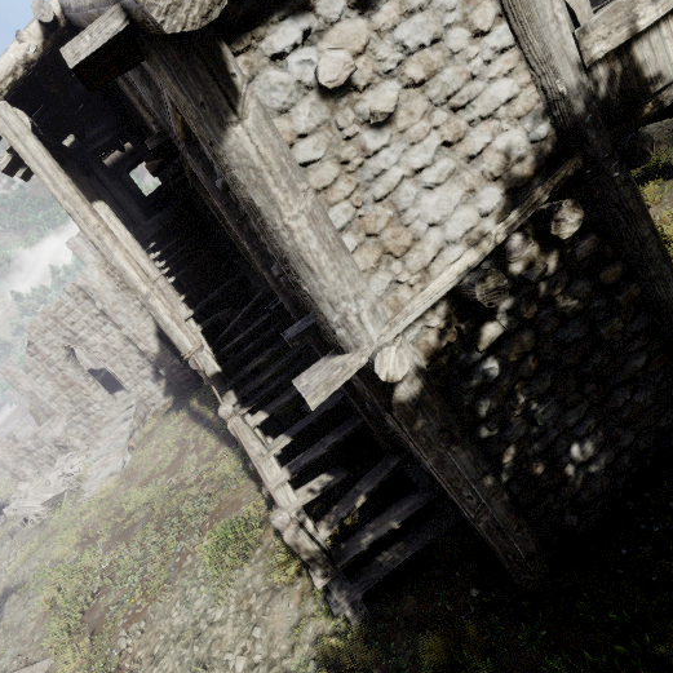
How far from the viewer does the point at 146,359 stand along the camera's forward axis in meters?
20.5

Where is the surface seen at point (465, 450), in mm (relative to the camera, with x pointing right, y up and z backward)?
(1186, -1062, -3868)

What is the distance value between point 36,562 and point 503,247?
64.2 ft

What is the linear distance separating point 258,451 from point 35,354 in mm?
19745

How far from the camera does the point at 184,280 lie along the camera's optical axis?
12102 mm

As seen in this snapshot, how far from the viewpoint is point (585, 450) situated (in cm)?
443

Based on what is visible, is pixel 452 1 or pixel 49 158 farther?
pixel 49 158

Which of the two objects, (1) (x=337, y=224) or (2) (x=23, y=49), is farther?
(2) (x=23, y=49)

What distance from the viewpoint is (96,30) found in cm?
269

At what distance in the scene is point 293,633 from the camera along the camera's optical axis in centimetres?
608

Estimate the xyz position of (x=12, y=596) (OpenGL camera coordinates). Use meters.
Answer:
(-11.50, -9.22, -13.57)

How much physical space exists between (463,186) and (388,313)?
1255 mm

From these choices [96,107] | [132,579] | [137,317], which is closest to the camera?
[96,107]

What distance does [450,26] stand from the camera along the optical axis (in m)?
3.47

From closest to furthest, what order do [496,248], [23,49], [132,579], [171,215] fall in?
[496,248] < [23,49] < [132,579] < [171,215]

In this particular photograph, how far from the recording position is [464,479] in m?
3.95

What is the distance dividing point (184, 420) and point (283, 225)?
57.8 feet

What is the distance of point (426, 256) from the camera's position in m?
3.64

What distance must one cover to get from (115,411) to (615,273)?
22.9 metres

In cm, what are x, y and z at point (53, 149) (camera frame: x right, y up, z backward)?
(-557, 367, -796)

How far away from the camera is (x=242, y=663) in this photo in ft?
20.5

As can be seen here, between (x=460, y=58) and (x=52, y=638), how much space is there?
14.3m

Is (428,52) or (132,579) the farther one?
(132,579)
